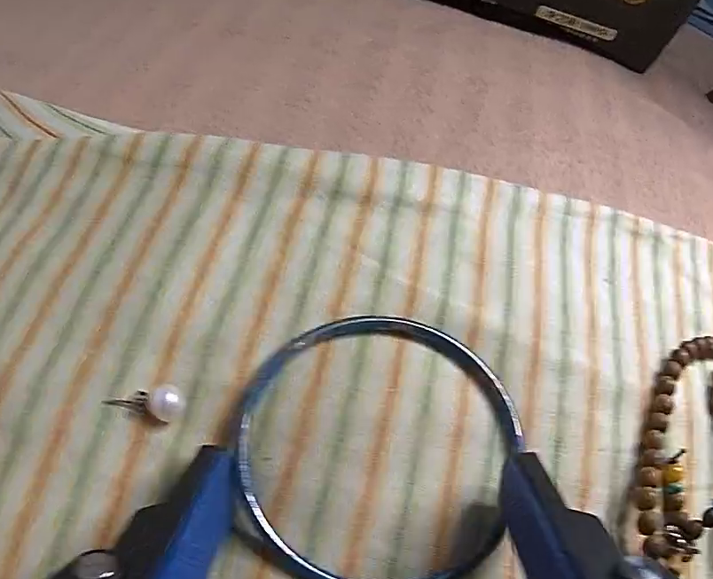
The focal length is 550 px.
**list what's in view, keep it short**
metal ring, pearl earring, brown beads, striped cloth, dark box-like object, gripper fingers

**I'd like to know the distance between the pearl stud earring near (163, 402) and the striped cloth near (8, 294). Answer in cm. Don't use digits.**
six centimetres

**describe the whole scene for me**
A striped cloth is spread over a pinkish surface, with a few pieces of jewelry on it. A shiny metal ring sits between the gripper fingers, with a pearl earring to the left and a string of brown beads at the right edge. Part of a dark box-like object shows at the top.

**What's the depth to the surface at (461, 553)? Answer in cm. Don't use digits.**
eleven centimetres

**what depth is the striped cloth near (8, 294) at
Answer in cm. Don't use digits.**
twelve centimetres

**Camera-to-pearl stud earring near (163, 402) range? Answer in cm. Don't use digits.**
twelve centimetres

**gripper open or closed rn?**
It's open, with the two fingers spread well apart.

